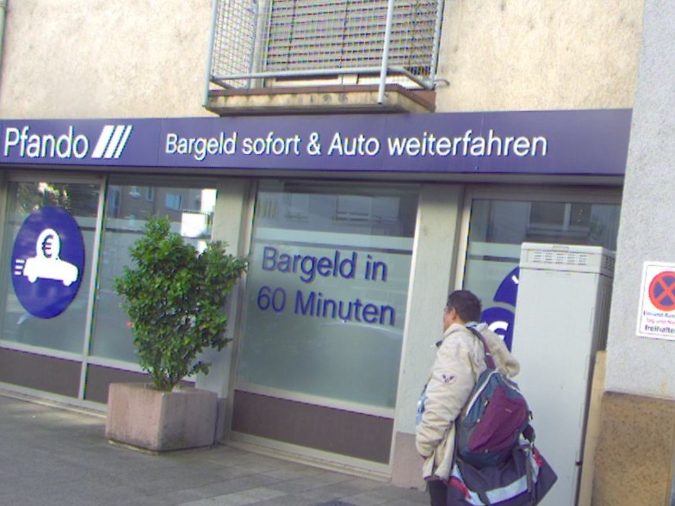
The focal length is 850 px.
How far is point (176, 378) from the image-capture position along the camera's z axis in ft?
25.4

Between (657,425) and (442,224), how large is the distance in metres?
2.92

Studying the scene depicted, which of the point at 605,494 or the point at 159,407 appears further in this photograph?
the point at 159,407

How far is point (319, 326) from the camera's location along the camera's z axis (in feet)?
25.1

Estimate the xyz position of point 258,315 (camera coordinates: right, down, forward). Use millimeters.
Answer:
(-734, 582, 8235)

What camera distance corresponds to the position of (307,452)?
7.44 meters

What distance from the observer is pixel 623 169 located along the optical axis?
5.60 m

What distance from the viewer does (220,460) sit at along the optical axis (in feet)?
24.3

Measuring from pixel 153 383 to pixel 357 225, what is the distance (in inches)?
138

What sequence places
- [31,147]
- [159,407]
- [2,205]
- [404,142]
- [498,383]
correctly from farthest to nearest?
[2,205] > [31,147] > [159,407] > [404,142] > [498,383]

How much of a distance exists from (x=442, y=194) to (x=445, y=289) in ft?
2.44

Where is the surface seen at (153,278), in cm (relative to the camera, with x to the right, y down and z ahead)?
(-155, 23, 757)

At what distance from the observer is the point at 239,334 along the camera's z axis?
8124mm

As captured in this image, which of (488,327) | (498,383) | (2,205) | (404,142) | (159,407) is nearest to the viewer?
(498,383)

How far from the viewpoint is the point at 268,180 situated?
26.2 ft

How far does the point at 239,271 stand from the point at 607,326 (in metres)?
3.75

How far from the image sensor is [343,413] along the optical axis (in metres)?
7.32

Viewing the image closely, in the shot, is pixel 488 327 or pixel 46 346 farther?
pixel 46 346

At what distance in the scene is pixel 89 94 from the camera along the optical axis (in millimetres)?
9561

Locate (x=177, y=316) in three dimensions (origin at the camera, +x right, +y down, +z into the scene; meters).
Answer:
(-1.37, 0.54, 7.61)

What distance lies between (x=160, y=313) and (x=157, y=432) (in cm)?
98

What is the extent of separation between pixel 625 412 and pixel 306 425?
3.64 meters

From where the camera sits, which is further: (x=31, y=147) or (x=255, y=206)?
(x=31, y=147)
